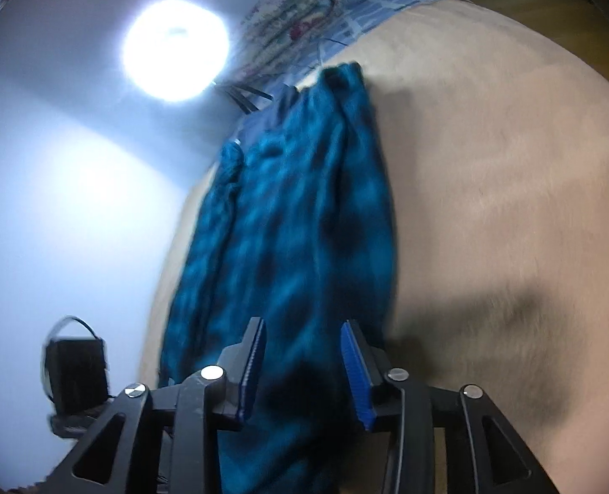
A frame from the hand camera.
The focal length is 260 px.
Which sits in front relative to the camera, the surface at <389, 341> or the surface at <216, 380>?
the surface at <216, 380>
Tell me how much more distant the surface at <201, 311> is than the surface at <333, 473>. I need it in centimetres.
approximately 19.8cm
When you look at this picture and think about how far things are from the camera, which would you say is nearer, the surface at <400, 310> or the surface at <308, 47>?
the surface at <400, 310>
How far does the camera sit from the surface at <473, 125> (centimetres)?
approximately 15.2cm
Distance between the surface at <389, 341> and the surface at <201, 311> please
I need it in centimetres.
approximately 25.6cm
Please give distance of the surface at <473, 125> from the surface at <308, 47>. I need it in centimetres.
approximately 97.4cm
